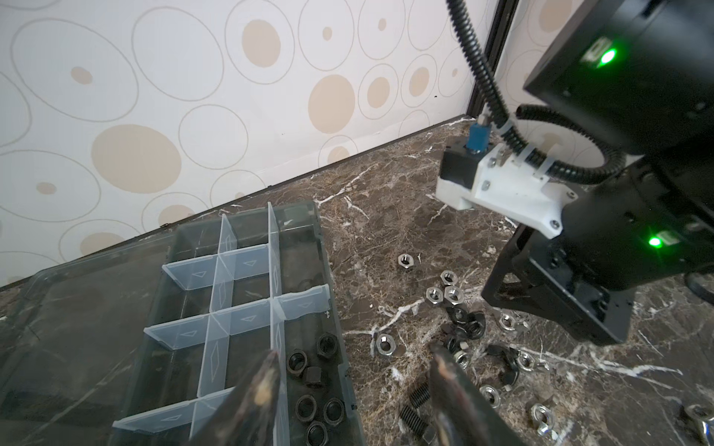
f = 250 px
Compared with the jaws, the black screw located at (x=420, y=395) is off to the right.
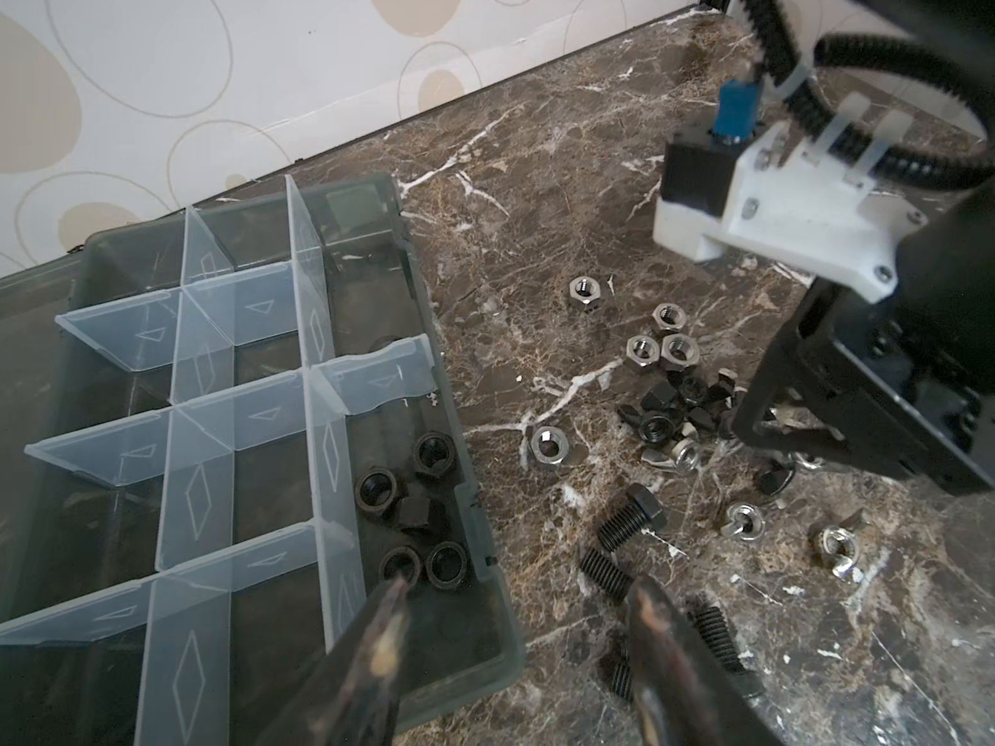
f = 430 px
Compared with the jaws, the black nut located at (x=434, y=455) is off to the left.
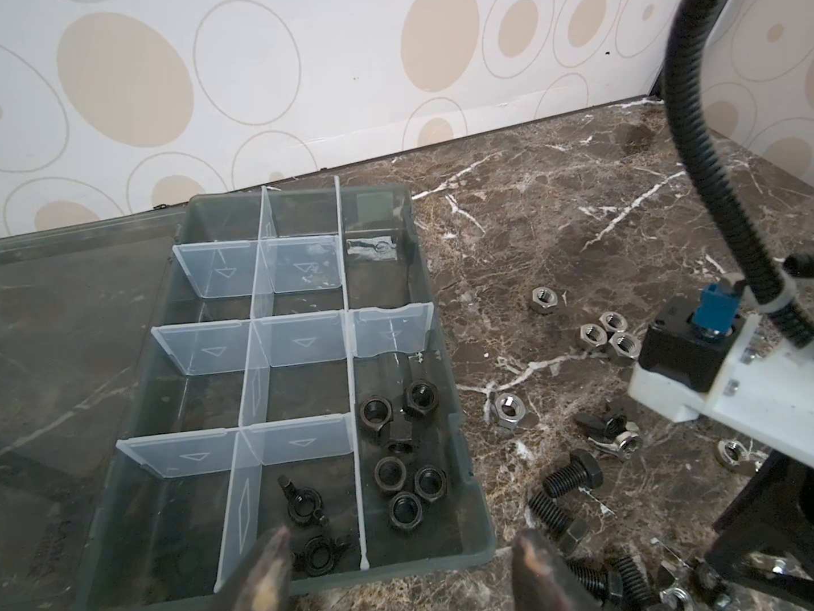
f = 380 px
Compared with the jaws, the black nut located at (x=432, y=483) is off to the right.
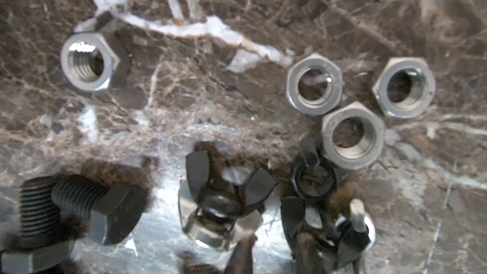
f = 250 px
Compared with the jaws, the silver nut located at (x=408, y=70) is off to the right.
